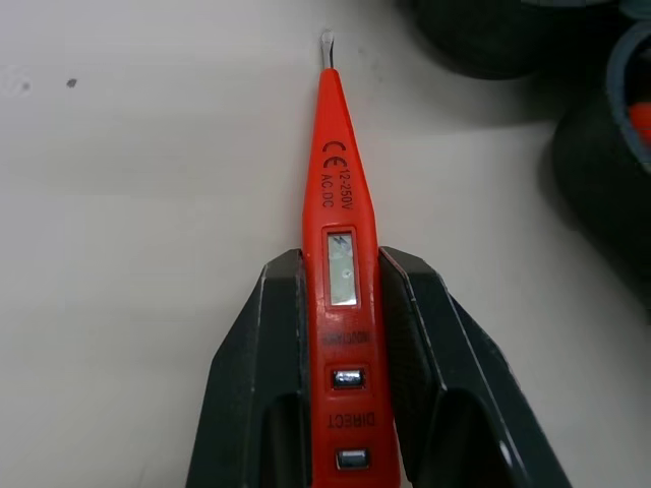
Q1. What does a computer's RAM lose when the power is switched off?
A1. RAM is volatile, so it loses the data stored in it when the power goes off.

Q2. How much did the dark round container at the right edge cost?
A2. The photo doesn't show what the container cost, so I can't tell.

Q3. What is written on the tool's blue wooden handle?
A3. The handle isn't blue wood; it's red plastic.

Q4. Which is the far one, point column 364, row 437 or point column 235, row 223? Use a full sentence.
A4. Comparing how far point column 364, row 437 and point column 235, row 223 are from the camera, the farther is point column 235, row 223.

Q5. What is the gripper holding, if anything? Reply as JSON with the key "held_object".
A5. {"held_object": "red voltage tester screwdriver"}

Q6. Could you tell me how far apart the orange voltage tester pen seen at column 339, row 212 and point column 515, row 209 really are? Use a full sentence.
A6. The straight-line distance between the orange voltage tester pen seen at column 339, row 212 and point column 515, row 209 is 5.1 cm.

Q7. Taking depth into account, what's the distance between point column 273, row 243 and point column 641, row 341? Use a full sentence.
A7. In the real scene, point column 273, row 243 and point column 641, row 341 are separated by 9.5 cm, point to point.

